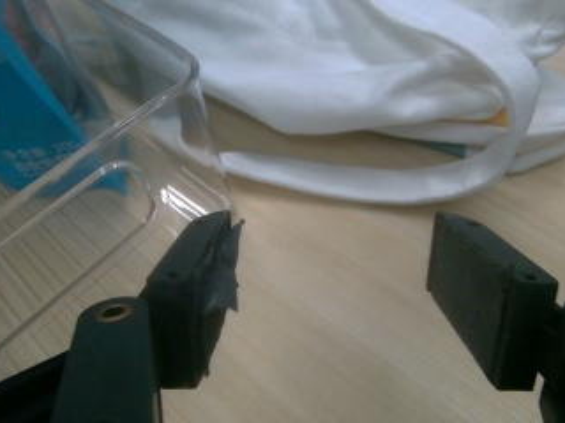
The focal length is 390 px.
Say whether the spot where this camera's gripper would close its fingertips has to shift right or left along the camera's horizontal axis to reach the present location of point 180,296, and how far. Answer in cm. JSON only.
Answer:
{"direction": "left", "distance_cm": 3.1}

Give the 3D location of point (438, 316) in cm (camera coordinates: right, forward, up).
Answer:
(6.5, 15.6, -4.3)

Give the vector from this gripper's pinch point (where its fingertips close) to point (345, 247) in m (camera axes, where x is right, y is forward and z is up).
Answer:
(0.016, 0.064, -0.010)

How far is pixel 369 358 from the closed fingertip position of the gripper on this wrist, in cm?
6.7

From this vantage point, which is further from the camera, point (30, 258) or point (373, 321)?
point (30, 258)

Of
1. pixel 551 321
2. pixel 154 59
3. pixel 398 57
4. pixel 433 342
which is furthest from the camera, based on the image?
pixel 154 59

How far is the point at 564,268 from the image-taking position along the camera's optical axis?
0.532ft

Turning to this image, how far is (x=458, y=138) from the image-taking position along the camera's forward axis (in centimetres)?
18.0

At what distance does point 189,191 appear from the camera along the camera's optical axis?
0.201 meters

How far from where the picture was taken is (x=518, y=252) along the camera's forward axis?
3.01 inches

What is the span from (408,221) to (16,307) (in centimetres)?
18.3

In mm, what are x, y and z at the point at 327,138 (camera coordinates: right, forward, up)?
(25, 213, 41)

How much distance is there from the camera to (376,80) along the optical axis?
0.167 meters

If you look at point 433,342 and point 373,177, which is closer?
point 433,342

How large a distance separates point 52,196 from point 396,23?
0.191 meters

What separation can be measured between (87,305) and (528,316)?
169mm

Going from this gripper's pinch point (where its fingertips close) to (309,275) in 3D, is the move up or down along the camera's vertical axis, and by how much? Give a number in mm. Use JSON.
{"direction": "down", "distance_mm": 22}

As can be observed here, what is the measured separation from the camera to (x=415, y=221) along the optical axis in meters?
0.181

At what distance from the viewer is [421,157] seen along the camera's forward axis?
0.652ft

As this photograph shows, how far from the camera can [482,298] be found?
7.8 centimetres

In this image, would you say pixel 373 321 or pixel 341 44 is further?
pixel 341 44

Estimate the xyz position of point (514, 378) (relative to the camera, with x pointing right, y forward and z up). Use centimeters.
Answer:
(4.5, 7.1, -3.2)

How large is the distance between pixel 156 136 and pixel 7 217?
0.086m

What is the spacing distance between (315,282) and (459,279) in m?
0.087

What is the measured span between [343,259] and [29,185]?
160 millimetres

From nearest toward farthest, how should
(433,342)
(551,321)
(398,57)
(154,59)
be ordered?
(551,321) → (433,342) → (398,57) → (154,59)

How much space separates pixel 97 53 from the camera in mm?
242
